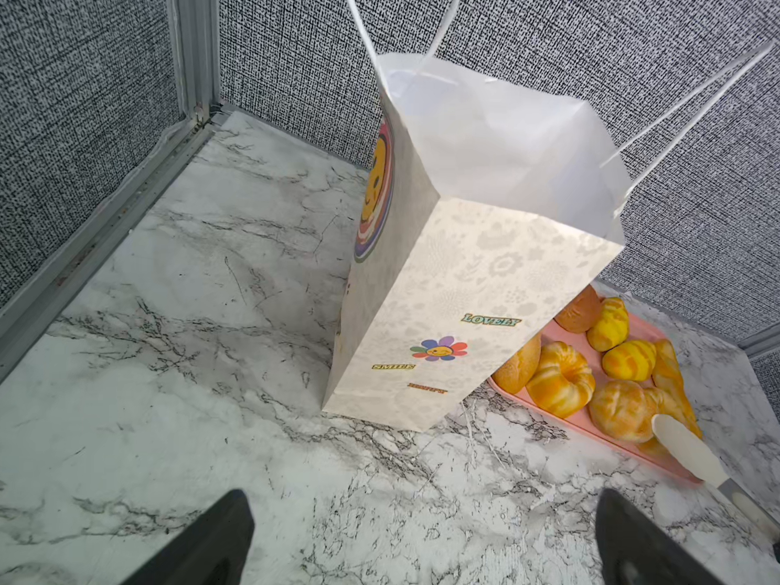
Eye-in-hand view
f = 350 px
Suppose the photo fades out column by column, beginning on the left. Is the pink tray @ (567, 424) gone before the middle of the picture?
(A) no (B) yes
(A) no
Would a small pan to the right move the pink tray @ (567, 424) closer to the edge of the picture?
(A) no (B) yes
(A) no
